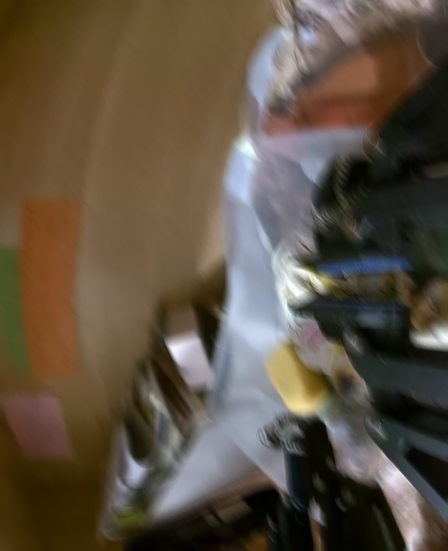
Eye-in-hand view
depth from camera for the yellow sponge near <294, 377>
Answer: 20 cm
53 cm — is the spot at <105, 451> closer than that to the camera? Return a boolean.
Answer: True
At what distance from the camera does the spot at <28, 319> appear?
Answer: 23 cm
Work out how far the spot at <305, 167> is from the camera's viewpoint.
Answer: 23 cm
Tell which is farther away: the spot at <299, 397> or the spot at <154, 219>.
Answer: The spot at <154, 219>
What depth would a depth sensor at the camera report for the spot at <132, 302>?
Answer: 30 cm
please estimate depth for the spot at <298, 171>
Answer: 23 cm
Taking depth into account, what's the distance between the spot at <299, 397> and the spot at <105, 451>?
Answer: 35 cm
